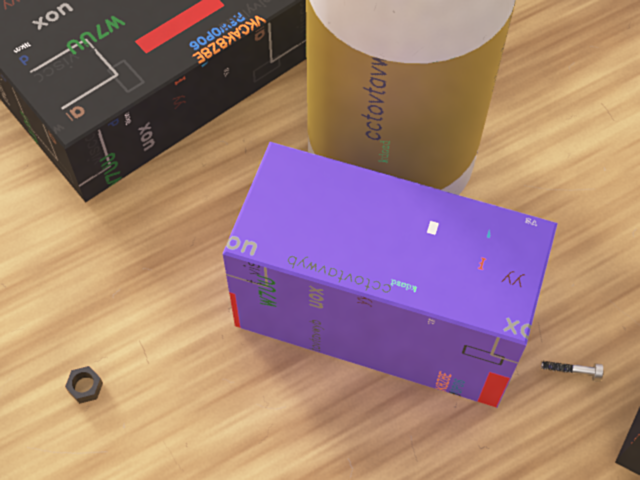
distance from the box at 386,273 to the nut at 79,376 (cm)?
10.6 centimetres.
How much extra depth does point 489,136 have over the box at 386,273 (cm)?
8.4 centimetres.
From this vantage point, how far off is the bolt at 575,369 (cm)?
32.6 centimetres.
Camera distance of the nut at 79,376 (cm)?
32.6 centimetres.
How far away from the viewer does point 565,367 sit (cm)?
32.6 centimetres.
